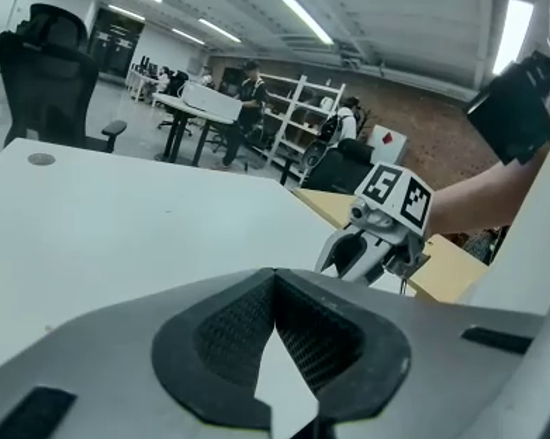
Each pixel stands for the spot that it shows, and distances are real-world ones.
The direct distance between the spot at (180,194) and the spot at (397,56) works out to 13.3 ft.
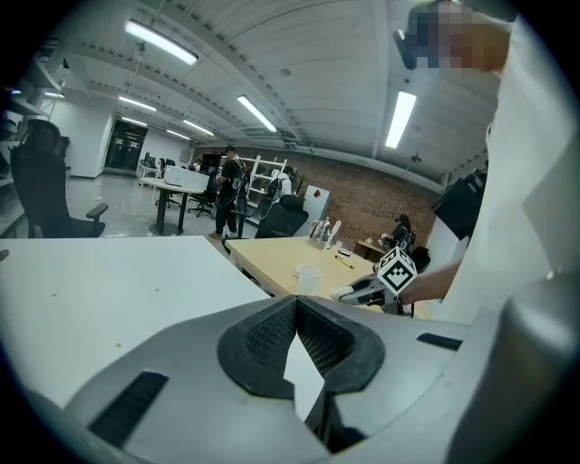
The direct distance between the spot at (179,209) and the spot at (206,146) works out to 10.5 ft.
